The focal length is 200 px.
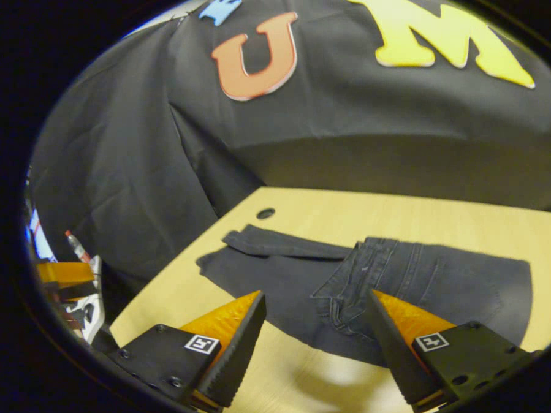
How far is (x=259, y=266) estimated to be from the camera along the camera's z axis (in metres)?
0.327

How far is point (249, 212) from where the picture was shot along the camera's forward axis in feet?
1.799

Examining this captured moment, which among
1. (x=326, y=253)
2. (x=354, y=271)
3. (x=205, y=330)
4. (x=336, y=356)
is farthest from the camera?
(x=326, y=253)

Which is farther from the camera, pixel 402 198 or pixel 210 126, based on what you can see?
pixel 210 126

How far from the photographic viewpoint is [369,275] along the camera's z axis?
0.234 meters

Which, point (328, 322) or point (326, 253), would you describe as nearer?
point (328, 322)

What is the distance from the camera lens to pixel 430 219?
31.1 centimetres

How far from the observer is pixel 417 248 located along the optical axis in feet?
0.810

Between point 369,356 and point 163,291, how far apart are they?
0.421 meters

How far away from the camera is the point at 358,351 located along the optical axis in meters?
0.153

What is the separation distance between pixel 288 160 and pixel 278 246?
0.866ft

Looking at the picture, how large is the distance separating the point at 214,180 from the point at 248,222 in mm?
265

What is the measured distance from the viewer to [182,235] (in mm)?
866

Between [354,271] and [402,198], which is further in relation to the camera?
[402,198]

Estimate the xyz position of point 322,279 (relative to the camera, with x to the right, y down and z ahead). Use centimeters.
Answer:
(6.6, 12.2, 26.2)

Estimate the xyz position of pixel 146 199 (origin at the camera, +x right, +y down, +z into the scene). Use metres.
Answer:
(-0.615, -0.045, 0.774)

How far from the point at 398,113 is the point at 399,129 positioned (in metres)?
0.036

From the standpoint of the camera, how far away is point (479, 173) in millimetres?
222

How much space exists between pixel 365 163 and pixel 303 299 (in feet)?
1.088

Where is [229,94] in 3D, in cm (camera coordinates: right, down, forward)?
(-14.3, -34.4, 44.7)

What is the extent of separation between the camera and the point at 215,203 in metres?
0.724

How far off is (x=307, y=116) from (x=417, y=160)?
0.820 ft

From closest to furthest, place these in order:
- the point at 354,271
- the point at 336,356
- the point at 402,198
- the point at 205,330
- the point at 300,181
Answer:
the point at 205,330, the point at 336,356, the point at 354,271, the point at 402,198, the point at 300,181
